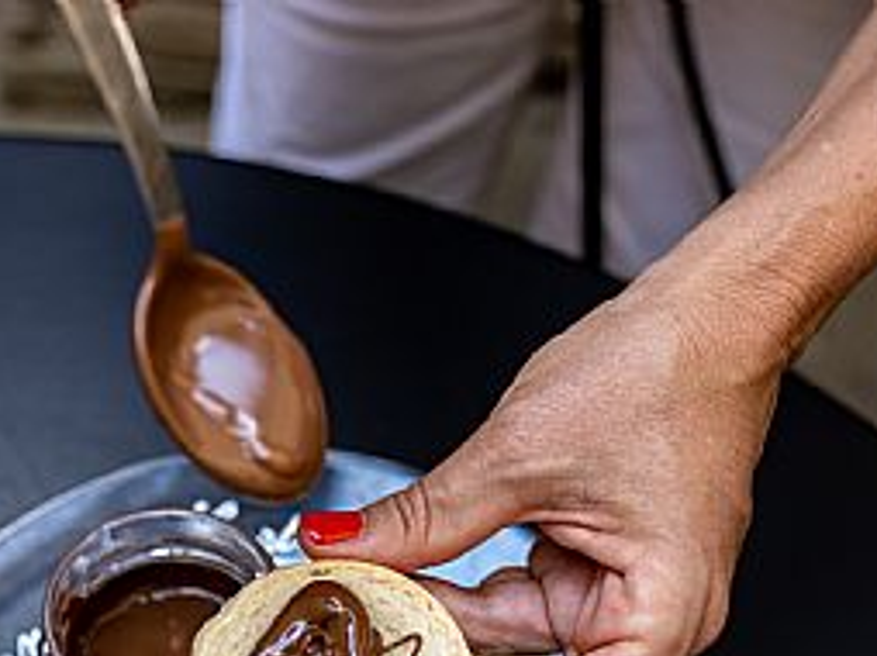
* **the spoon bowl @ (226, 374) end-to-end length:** 3 in.
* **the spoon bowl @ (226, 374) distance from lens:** 28 in.
